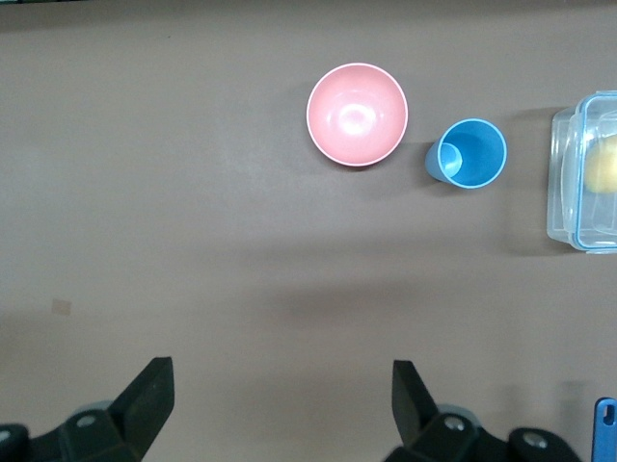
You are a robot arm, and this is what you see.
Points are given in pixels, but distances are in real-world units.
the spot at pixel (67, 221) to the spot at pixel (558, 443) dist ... 0.657m
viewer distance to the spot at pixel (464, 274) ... 0.569m
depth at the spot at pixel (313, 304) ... 0.578m
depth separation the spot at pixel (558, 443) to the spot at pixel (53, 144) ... 0.470m
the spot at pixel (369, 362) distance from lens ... 0.585m
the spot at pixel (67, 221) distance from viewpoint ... 0.575m
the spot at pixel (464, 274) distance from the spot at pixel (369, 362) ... 0.200m
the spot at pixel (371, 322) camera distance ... 0.579m
